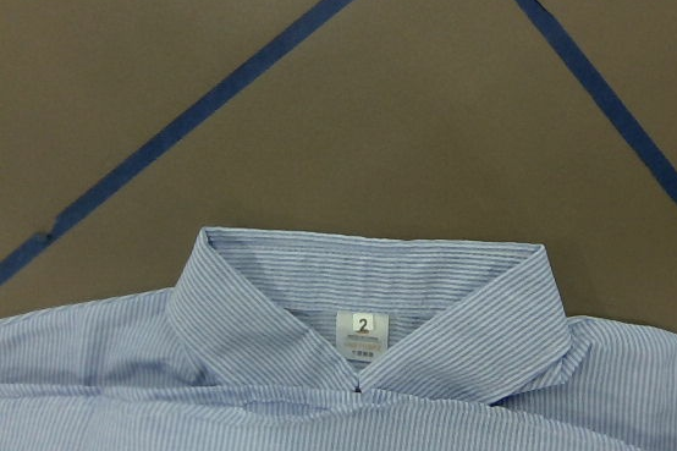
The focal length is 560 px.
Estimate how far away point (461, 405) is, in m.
0.27
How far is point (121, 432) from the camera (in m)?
0.28
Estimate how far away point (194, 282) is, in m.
0.27
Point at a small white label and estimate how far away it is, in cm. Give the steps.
Pixel: (362, 331)
Opposite edges: (337, 335), (387, 337)
Apparent size = √((387 − 337)² + (337 − 335)²) = 50 px
Physical size ≈ 2.4 cm
Depth = focal length × physical size / apparent size = 560 × 2.4 / 50 = 26.9 cm
